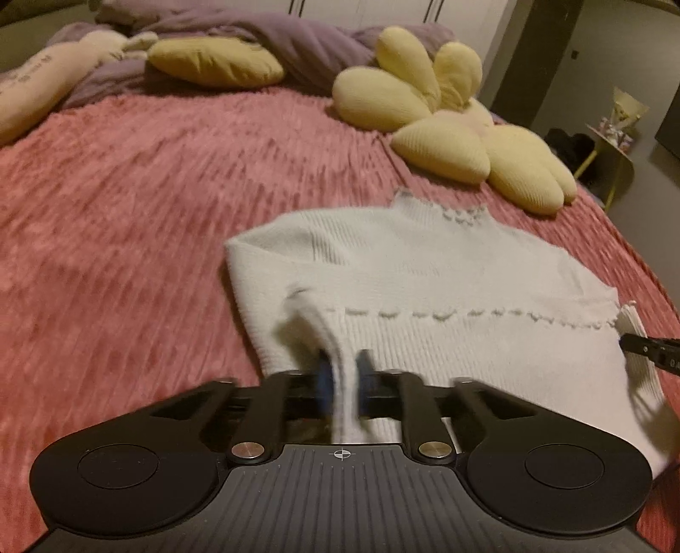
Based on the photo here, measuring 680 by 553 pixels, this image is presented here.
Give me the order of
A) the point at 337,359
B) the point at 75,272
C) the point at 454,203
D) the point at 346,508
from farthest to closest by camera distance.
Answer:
1. the point at 454,203
2. the point at 75,272
3. the point at 337,359
4. the point at 346,508

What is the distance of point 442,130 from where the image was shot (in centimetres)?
40.8

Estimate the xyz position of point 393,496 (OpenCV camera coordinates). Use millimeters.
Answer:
(10, 39, 48)

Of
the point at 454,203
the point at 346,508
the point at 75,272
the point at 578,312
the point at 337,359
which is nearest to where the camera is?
the point at 346,508

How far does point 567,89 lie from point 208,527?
337.7 centimetres

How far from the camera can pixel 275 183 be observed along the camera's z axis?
319 mm

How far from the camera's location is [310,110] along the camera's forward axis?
0.503 meters

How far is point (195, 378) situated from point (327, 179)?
260 mm

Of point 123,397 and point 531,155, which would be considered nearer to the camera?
point 123,397

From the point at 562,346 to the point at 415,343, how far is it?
147mm

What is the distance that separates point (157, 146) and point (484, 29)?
7.117 feet

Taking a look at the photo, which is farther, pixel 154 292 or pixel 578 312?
pixel 578 312

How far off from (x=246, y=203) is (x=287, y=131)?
0.662 ft

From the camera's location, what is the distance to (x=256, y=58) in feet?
1.636

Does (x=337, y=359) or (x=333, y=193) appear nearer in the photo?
(x=337, y=359)

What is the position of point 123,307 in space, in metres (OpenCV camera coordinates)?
(-0.148, 0.018, 0.180)

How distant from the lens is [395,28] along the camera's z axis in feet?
1.554

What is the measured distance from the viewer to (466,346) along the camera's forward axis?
0.193 meters

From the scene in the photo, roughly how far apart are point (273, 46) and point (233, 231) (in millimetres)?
519

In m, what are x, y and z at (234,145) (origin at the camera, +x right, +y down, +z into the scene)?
(-0.133, -0.169, 0.358)

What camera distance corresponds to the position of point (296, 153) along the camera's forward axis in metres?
0.380

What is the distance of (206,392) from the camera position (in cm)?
8.6

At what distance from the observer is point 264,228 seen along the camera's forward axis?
24.9 cm
